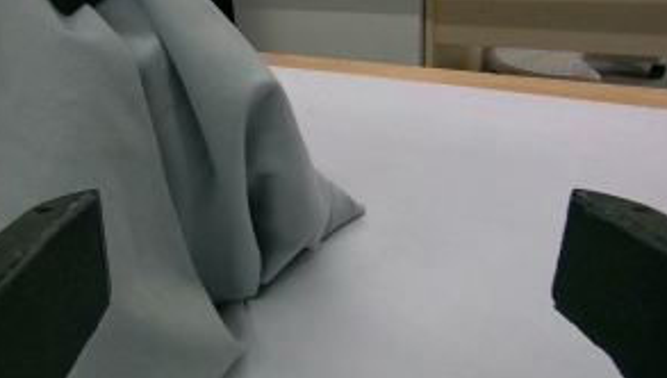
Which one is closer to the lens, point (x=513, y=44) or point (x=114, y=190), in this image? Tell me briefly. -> Point (x=114, y=190), I think.
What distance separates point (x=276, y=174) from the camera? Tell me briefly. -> That's 224 mm.
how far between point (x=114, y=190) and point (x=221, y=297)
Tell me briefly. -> Somewhere around 84 mm.
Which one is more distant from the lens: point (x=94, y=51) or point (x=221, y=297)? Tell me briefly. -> Point (x=221, y=297) sits farther back.
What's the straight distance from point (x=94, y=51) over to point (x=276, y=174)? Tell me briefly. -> It's about 91 mm.
